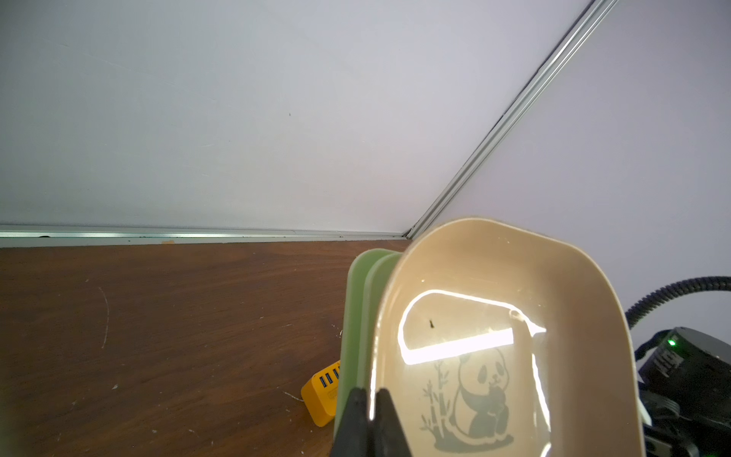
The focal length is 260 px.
how far between the spot at pixel (130, 285) and the spot at pixel (602, 426)
Use inches. Leave out the unit.

16.6

how far is it the spot at pixel (78, 409) to the spot at pixel (170, 269)
Use inches. Leave out the unit.

6.1

Please compare the spot at pixel (562, 50) and the spot at pixel (78, 409) and say which is nearer to the camera.

spot at pixel (78, 409)

Is it the spot at pixel (122, 340) or the spot at pixel (602, 426) that's closer to the camera?

spot at pixel (602, 426)

How far do you reckon the spot at pixel (122, 340) is from the spot at pixel (562, 50) in inches? Leave out the unit.

34.5

Let me know the depth of the spot at pixel (582, 23). Use inches. Leave out the unit.

20.9

Estimate how far from the lens the spot at pixel (130, 285) is. Use inches. Leave out the unit.

11.4

